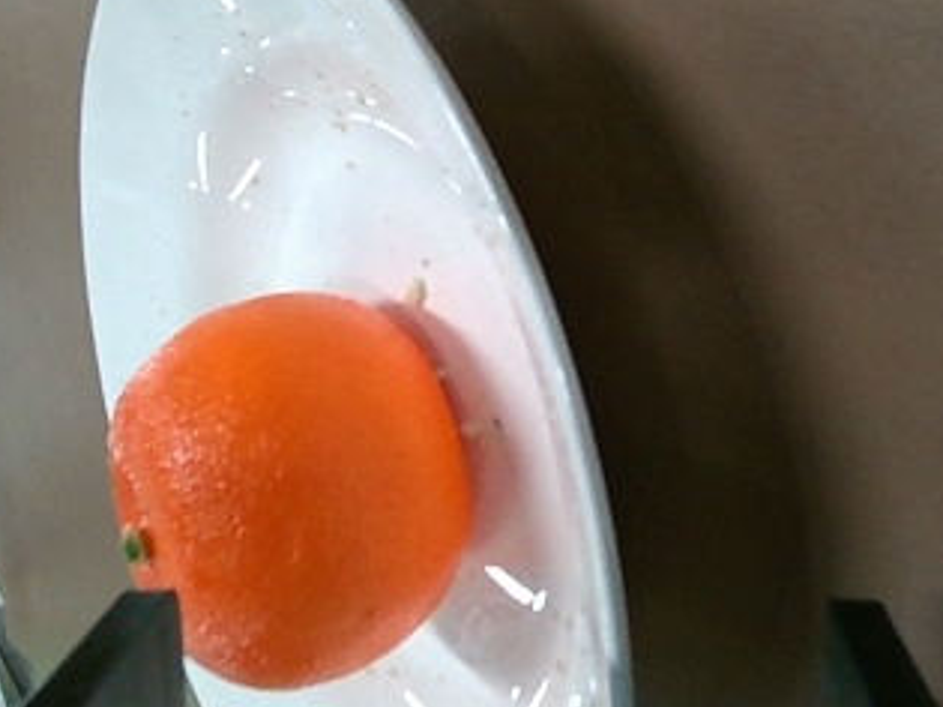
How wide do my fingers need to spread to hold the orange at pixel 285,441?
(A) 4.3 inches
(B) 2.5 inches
(B)
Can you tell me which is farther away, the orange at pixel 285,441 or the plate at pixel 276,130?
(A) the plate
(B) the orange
(A)
